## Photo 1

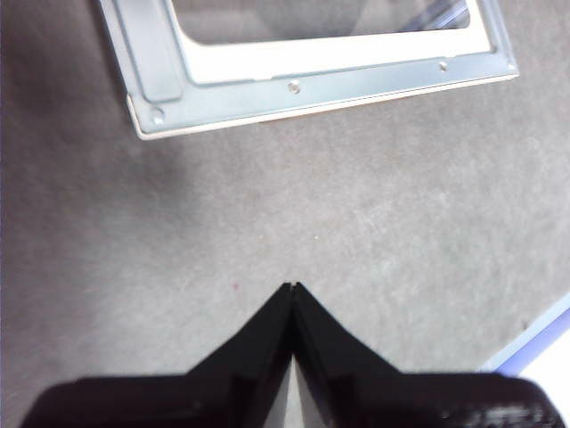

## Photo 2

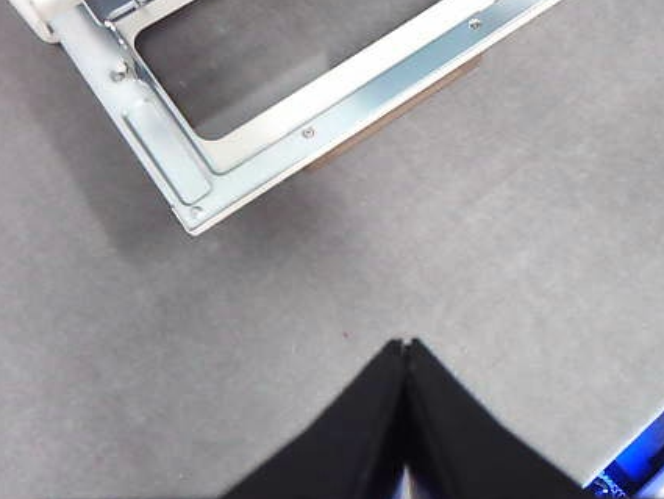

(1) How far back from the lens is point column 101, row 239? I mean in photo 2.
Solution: 440 millimetres
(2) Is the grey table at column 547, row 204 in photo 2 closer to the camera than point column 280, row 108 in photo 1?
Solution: No
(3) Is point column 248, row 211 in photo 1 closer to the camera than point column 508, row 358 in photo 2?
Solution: Yes
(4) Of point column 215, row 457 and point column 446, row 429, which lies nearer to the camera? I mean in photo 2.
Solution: Point column 446, row 429
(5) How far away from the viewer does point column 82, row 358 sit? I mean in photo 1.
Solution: 199 millimetres
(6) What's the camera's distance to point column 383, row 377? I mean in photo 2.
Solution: 113 millimetres
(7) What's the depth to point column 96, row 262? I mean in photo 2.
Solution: 437 millimetres
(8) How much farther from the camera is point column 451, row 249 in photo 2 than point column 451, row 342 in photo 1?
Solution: 104 millimetres
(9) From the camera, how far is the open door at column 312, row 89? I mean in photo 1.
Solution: 222 millimetres
